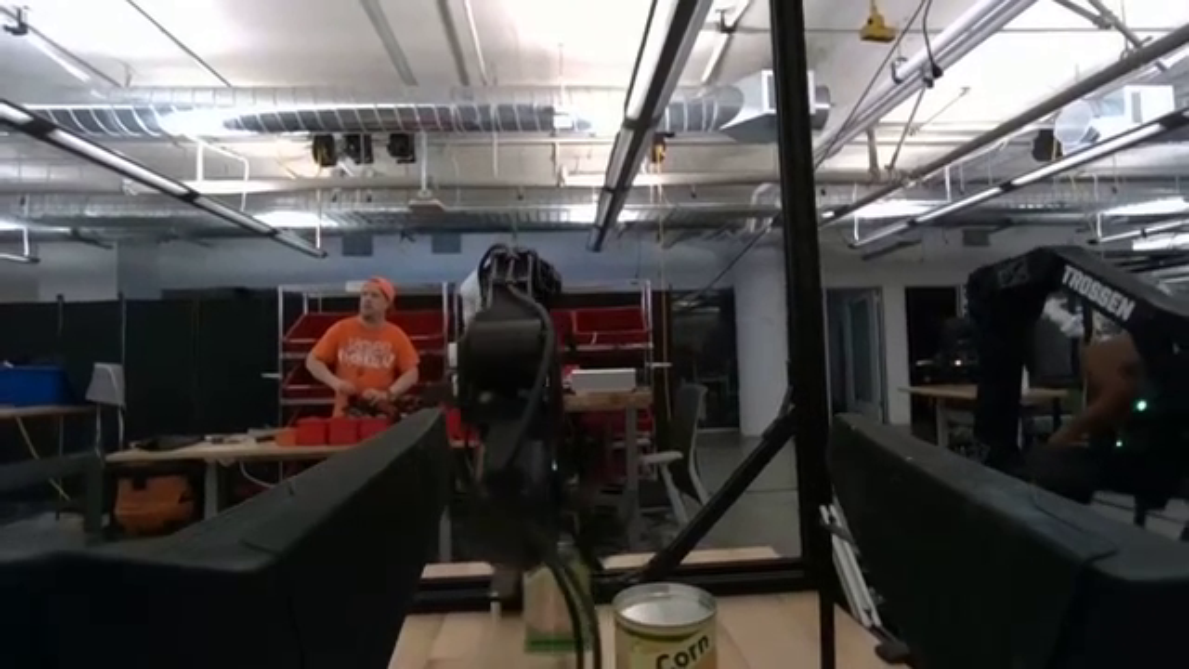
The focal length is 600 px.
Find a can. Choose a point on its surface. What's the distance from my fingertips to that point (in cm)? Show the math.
Where the fingertips would meet: at (654, 445), depth ≈ 11.0 cm
Can: at (666, 623), depth ≈ 37.3 cm
Ahead = object depth - fingertip depth = 37.3 - 11.0 = 26.3 cm
Right of the fingertips ≈ 3.2 cm
Down from the fingertips ≈ 15.7 cm
Distance = sqrt(ahead^2 + right^2 + down^2) = sqrt(26.3^2 + 3.2^2 + 15.7^2) = 30.8 cm
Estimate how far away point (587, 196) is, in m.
4.969
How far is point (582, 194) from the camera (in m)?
4.960
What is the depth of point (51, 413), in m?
3.119
